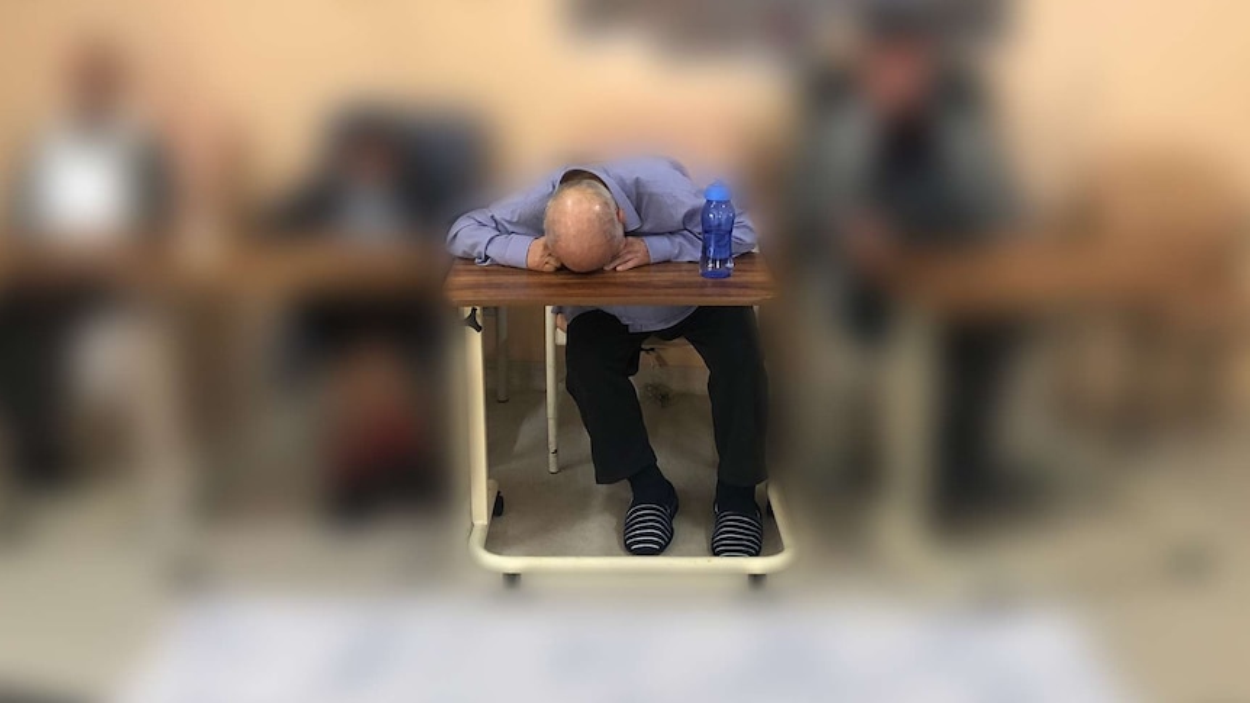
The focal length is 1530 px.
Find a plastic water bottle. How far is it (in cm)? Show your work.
Pixel: (717, 232)
Endpoints: (717, 277), (718, 181)
Size in pixels = sqrt((718 - 717)**2 + (277 - 181)**2) = 96 px
Actual size ~ 21.0 cm
Depth = focal length * actual size / size in pixels = 1530 * 21.0 / 96 = 334.7 cm
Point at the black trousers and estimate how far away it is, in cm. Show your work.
Pixel: (619, 399)
Endpoints: (567, 380), (767, 399)
Size in pixels = sqrt((767 - 567)**2 + (399 - 380)**2) = 201 px
Actual size ~ 49.5 cm
Depth = focal length * actual size / size in pixels = 1530 * 49.5 / 201 = 376.8 cm
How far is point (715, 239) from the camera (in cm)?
335.7
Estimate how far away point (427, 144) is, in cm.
285.2
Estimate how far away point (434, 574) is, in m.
3.532
